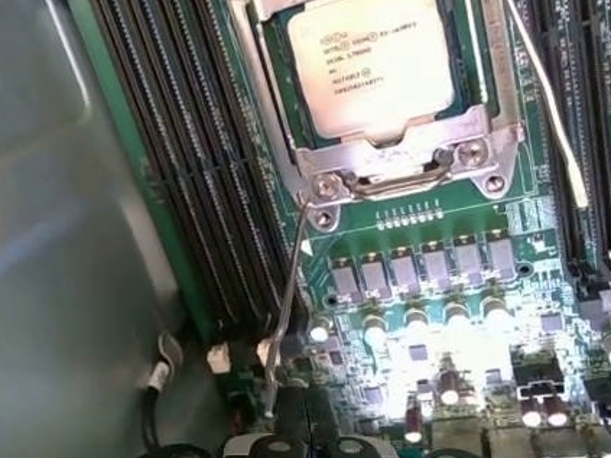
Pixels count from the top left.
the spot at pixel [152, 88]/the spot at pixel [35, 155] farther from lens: spot at pixel [152, 88]
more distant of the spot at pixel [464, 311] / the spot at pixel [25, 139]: spot at pixel [464, 311]
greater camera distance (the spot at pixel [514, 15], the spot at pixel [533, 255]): spot at pixel [533, 255]
